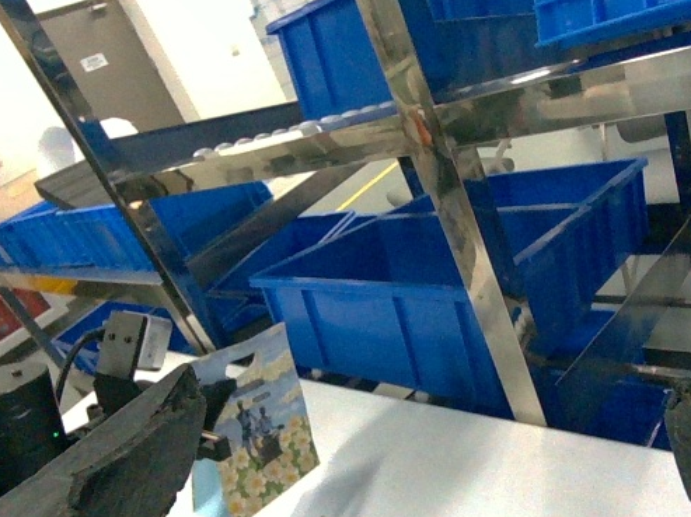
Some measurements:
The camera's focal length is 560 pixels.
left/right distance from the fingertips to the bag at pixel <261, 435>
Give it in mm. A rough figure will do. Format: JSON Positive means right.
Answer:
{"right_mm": -125}
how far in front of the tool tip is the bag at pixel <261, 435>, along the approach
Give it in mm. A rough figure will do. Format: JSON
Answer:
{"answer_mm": 280}
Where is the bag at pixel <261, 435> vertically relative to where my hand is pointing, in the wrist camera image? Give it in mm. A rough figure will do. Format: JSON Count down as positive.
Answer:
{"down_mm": 323}
